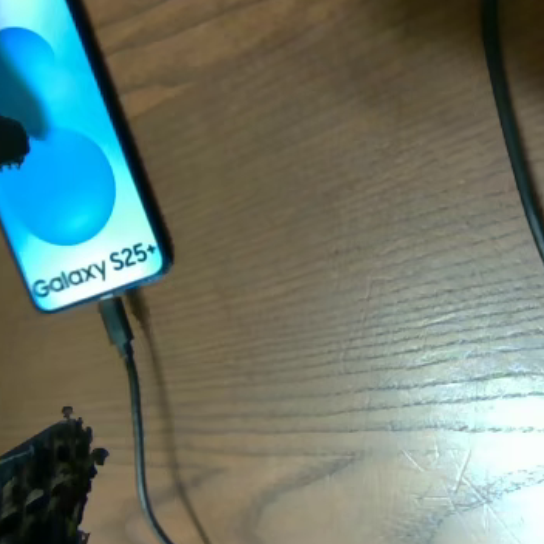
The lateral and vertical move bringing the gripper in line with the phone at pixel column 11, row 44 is 14.5 cm left and 7.0 cm up.
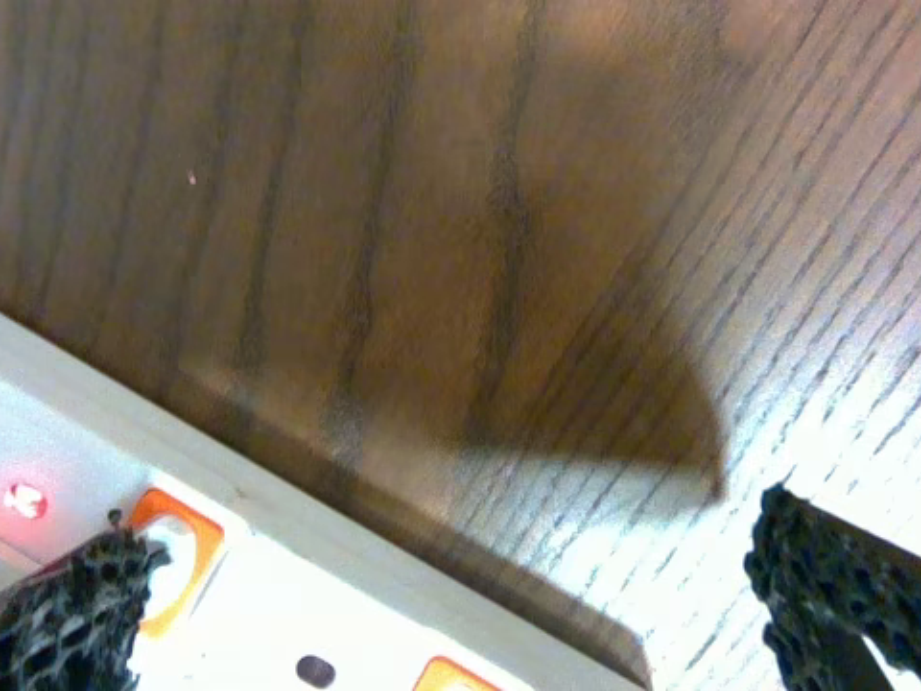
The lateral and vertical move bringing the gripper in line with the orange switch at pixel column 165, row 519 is 4.0 cm left and 0.4 cm up.
